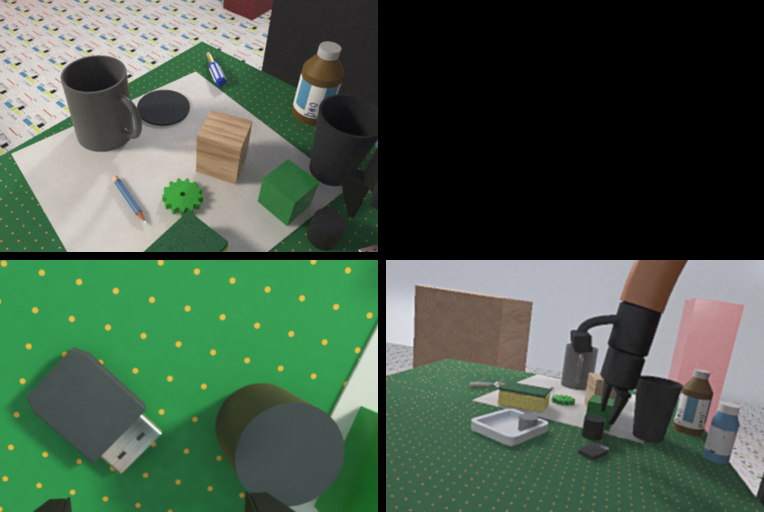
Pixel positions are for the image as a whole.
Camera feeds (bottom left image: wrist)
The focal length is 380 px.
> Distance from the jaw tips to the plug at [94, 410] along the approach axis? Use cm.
About 4.5 cm
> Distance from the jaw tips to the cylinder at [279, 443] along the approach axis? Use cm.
About 2.1 cm
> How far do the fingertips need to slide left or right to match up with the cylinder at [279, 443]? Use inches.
Right: 1.6 in
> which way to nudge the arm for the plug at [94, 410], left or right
Left
